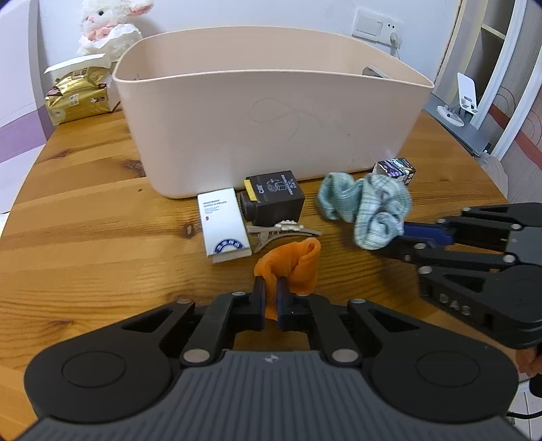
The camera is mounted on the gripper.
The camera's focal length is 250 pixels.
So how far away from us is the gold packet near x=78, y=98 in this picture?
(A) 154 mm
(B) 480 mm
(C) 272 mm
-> (C) 272 mm
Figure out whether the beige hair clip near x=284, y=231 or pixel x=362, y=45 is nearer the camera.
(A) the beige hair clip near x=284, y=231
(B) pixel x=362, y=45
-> (A) the beige hair clip near x=284, y=231
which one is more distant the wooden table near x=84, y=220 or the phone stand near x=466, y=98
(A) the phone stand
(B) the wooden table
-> (A) the phone stand
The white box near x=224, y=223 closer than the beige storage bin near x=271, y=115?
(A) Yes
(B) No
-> (B) No
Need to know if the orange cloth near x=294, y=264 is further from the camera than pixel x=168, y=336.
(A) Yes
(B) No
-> (A) Yes
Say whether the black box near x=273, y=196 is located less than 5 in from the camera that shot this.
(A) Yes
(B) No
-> (B) No
